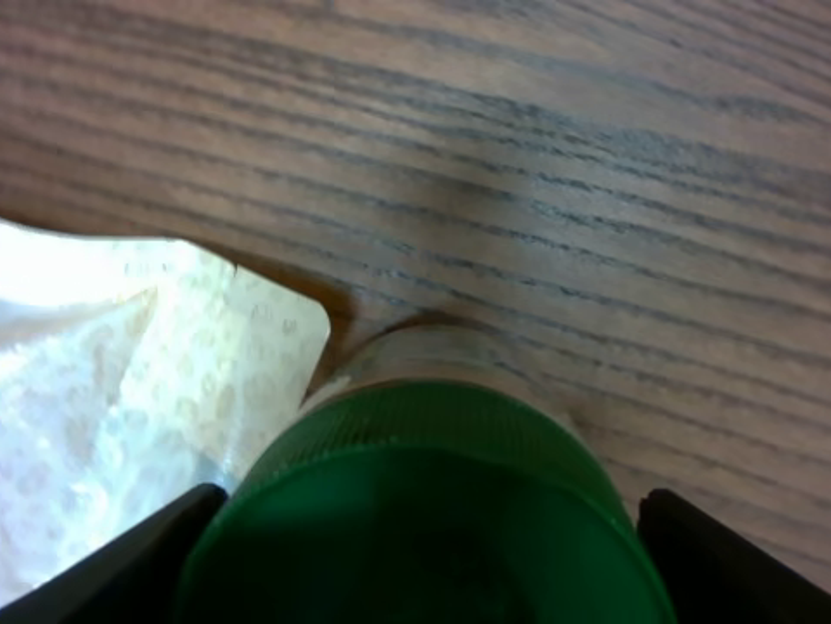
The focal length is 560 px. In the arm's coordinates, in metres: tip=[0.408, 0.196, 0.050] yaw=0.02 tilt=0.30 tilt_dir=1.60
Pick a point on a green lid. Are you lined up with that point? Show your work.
Green lid: pixel (423, 510)
Going straight down, the gripper lands at: (440, 412)
Offset right in the picture ≈ -0.002 m
Offset up in the picture ≈ 0.016 m (measured in the arm's xy plane; from this camera angle, the point appears below the landing spot)
Picture right, in the arm's axes = (cos(yaw), sin(yaw)) = (cos(0.02), sin(0.02)) = (1.000, 0.020)
Picture up, in the arm's axes = (-sin(yaw), cos(yaw)) = (-0.020, 1.000)
Move = offset right × picture right + offset up × picture up = -0.002 × (1.000, 0.020) + 0.016 × (-0.020, 1.000) = (-0.002, 0.016) m
Target = tip + move = (0.408, 0.196) + (-0.002, 0.016) = (0.406, 0.212) m
Length of the move = √((-0.002)² + 0.016²) = 0.016 m
Lined up (within 0.02 m)? 0.016 < 0.02, so yes
